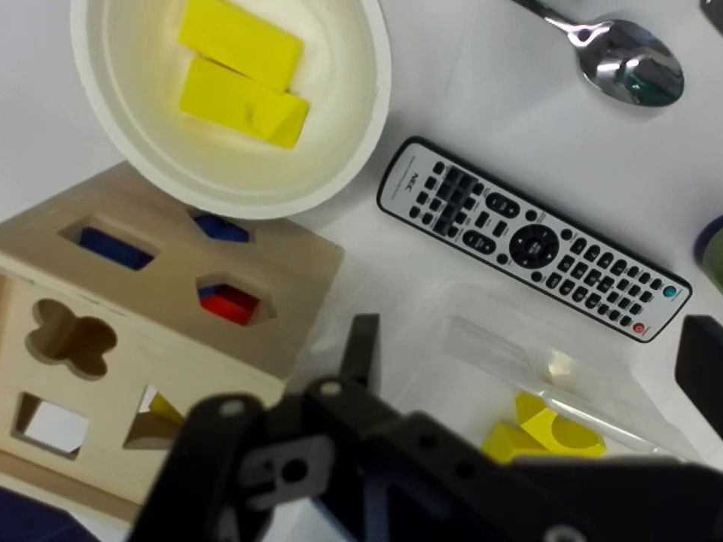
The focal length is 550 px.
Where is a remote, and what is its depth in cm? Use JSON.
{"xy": [457, 197], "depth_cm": 32.5}
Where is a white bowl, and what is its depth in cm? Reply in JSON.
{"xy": [344, 161], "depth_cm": 28.5}
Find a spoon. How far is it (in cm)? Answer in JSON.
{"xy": [626, 63], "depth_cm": 29.0}
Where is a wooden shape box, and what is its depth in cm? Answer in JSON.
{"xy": [239, 248], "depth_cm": 30.8}
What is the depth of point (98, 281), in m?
0.237
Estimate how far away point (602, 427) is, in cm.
28.8
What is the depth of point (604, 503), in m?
0.086
